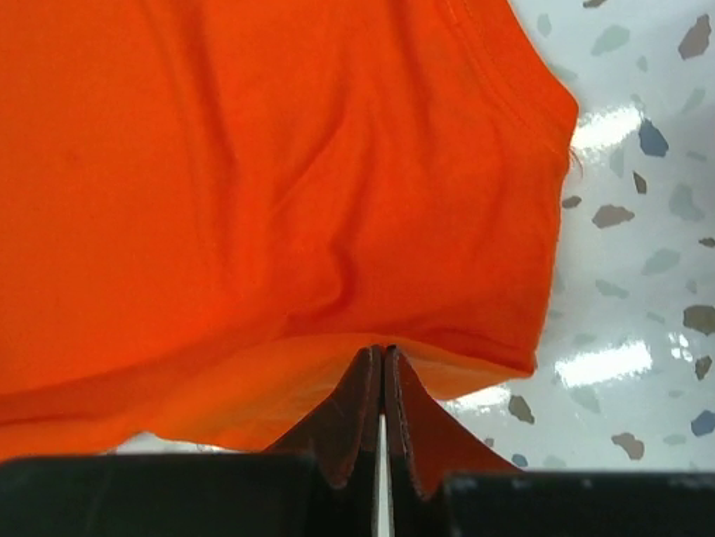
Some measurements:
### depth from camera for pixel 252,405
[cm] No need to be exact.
~32 centimeters

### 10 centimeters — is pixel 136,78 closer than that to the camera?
no

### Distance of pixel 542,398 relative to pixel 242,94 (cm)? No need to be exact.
~25 centimeters

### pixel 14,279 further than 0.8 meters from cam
no

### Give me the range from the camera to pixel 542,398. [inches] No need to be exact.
~12 inches

